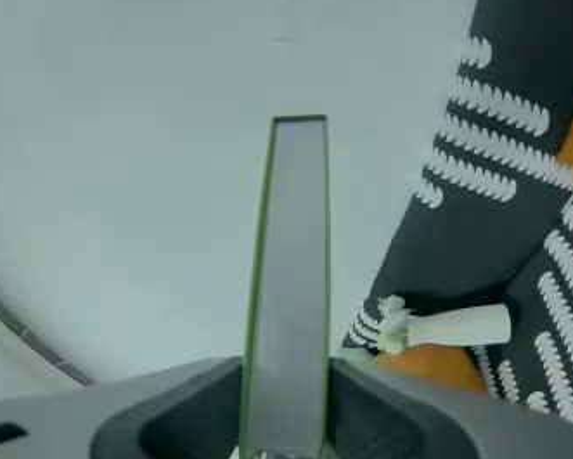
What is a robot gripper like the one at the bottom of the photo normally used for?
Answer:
Grasping and holding objects
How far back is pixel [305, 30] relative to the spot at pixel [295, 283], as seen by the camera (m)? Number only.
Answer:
0.237
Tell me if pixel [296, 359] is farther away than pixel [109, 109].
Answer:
No
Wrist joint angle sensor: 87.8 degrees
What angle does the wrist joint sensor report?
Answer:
87.8 degrees
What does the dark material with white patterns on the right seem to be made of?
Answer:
Fabric
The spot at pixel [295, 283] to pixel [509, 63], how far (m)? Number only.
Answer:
0.449
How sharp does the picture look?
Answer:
The picture looks somewhat soft and low in detail.
